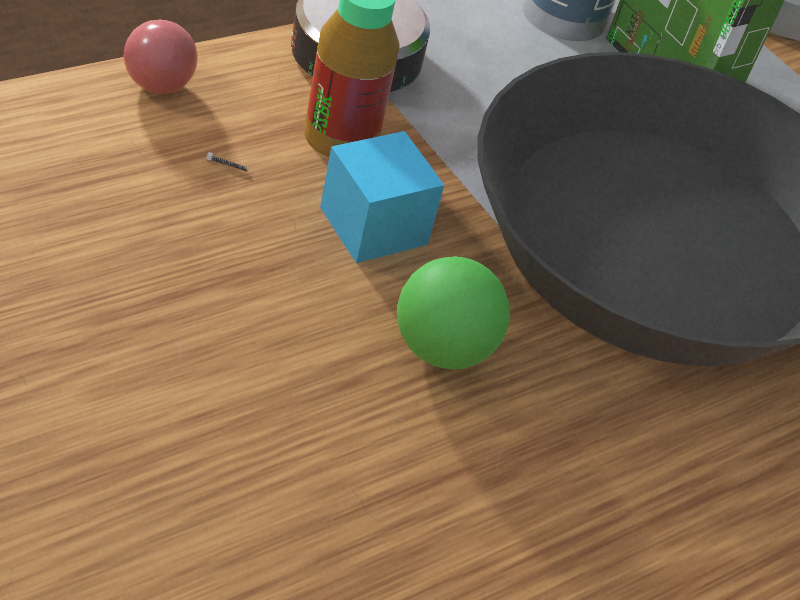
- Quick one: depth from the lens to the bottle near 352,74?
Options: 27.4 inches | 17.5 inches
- 27.4 inches
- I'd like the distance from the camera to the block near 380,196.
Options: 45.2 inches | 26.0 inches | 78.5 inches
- 26.0 inches
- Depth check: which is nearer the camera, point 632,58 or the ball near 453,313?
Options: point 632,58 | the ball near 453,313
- the ball near 453,313
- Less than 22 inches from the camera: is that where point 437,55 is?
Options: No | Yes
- No
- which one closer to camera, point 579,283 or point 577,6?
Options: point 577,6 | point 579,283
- point 579,283
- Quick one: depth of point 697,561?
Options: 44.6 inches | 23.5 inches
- 23.5 inches
